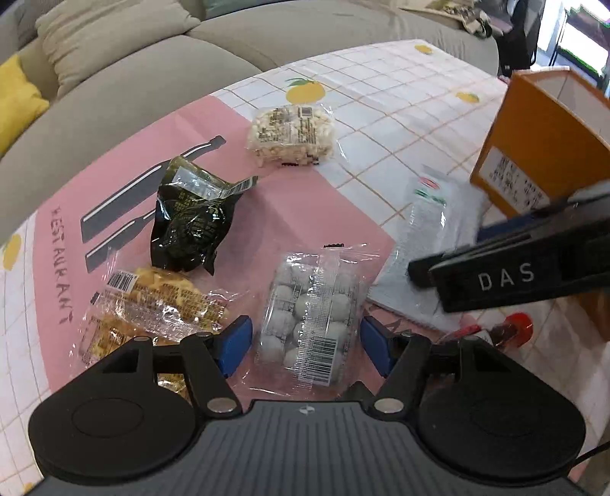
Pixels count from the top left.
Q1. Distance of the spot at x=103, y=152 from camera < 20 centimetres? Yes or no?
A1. No

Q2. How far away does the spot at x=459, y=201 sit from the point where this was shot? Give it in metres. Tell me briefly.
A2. The camera is separated from the spot at x=459, y=201 by 0.207 metres.

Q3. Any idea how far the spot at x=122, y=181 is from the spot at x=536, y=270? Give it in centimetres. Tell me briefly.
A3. A string stretched from the spot at x=122, y=181 to the spot at x=536, y=270 would measure 33.1 centimetres.

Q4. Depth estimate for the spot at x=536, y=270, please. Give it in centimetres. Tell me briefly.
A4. Along the camera's viewing axis, the spot at x=536, y=270 is 7.8 centimetres out.

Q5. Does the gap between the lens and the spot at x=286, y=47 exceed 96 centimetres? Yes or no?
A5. No

